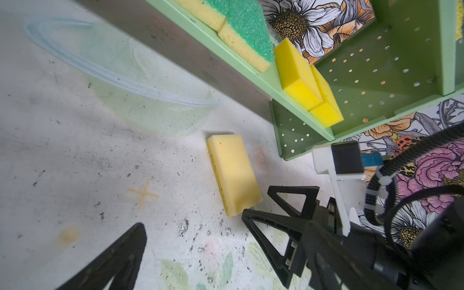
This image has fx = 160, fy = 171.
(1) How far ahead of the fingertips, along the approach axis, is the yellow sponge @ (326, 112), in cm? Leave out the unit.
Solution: 19.7
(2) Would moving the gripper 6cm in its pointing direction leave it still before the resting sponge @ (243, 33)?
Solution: yes
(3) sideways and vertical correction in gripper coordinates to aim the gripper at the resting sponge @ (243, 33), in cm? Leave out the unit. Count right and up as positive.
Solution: (2.0, 10.3)
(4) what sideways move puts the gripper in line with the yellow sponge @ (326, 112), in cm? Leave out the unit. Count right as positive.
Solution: 16.9
